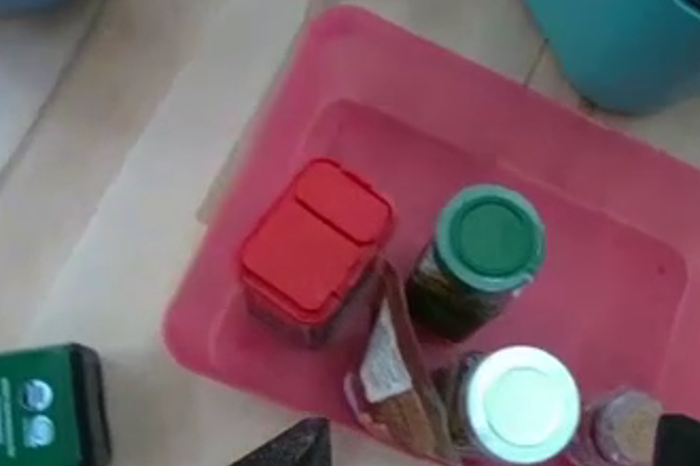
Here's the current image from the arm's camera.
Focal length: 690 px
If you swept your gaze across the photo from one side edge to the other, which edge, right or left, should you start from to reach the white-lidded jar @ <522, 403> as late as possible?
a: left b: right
a

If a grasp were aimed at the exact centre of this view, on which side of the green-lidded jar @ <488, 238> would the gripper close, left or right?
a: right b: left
b

